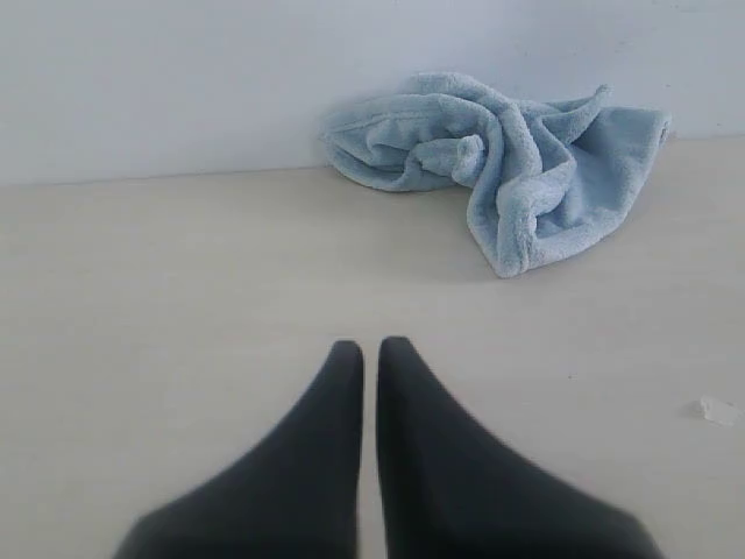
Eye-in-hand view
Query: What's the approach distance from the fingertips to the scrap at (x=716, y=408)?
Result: 0.186 meters
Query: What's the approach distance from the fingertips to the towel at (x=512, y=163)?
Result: 0.374 meters
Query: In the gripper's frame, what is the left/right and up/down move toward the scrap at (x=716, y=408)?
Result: 0.201 meters to the right, 0.132 meters down
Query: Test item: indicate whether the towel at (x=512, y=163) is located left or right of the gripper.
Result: right
